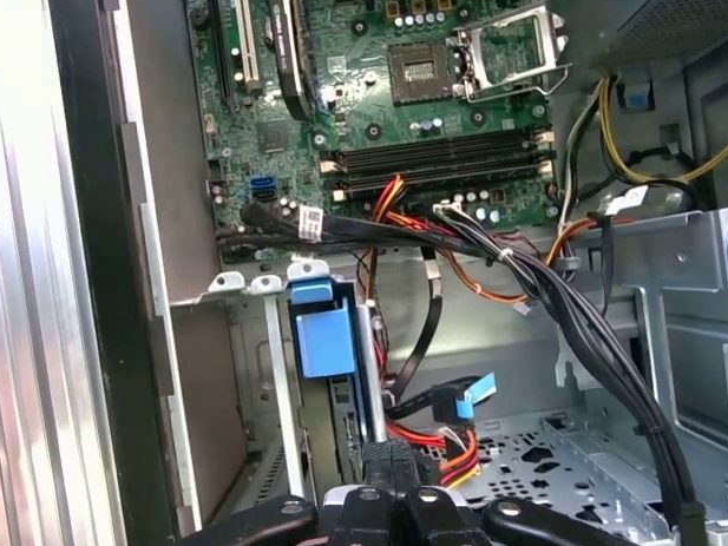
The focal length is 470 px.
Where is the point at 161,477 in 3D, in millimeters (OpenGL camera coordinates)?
(-78, -78, -176)

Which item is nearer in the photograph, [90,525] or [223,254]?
[223,254]

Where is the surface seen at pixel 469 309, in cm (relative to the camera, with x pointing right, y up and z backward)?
(7.9, -2.7, -35.2)

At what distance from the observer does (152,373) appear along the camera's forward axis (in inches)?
7.02

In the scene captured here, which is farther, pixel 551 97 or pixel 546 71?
pixel 551 97

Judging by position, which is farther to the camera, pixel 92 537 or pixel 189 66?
pixel 92 537

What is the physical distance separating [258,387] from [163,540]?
0.17 metres

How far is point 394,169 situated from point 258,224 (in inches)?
4.20

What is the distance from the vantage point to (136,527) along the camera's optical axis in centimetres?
17.5

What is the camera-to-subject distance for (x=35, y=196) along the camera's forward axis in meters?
0.35

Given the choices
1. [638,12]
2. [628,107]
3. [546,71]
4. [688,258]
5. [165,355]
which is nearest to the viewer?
[165,355]

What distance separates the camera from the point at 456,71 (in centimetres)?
33.3

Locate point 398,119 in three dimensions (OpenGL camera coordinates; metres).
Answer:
(0.024, 0.109, -0.334)

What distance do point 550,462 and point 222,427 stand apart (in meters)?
0.20

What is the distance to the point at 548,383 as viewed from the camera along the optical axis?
1.155ft

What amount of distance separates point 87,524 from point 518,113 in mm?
444

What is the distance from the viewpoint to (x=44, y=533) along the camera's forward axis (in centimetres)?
35.0

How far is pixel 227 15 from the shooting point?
1.085 ft

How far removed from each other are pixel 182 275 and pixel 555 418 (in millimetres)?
280

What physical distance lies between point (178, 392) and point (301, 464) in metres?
0.06

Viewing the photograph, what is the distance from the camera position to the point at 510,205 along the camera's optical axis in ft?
1.10

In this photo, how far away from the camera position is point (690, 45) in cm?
28.9

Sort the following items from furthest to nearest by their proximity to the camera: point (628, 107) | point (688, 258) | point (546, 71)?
point (628, 107)
point (546, 71)
point (688, 258)
